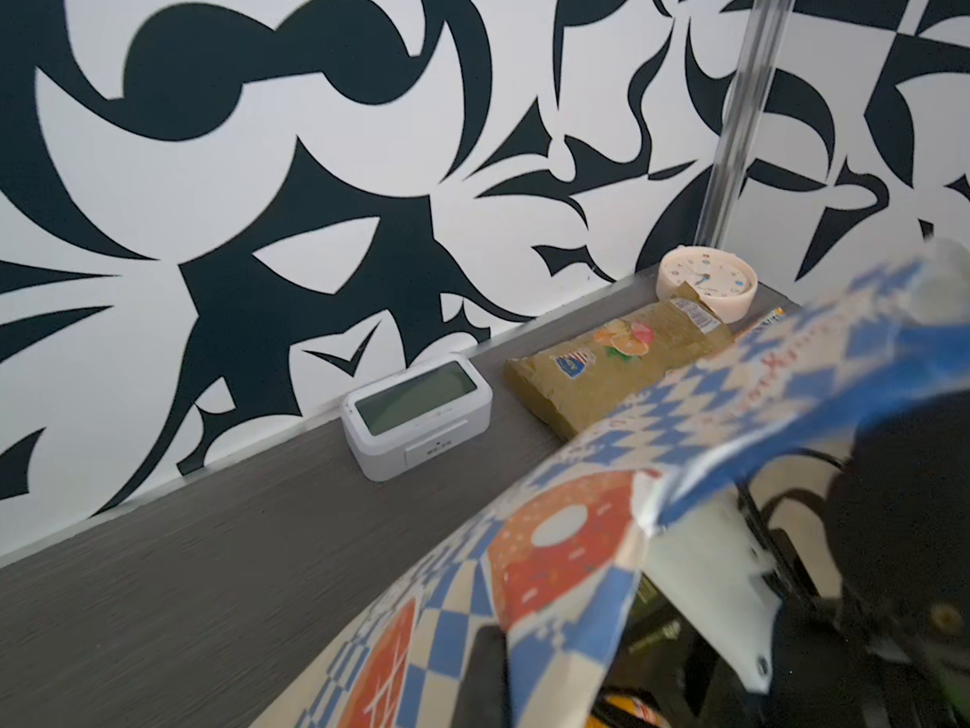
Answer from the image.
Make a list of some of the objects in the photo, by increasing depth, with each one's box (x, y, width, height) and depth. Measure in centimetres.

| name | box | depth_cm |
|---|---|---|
| white digital clock | [341, 355, 151, 127] | 47.8 |
| brown snack package | [504, 285, 228, 155] | 50.3 |

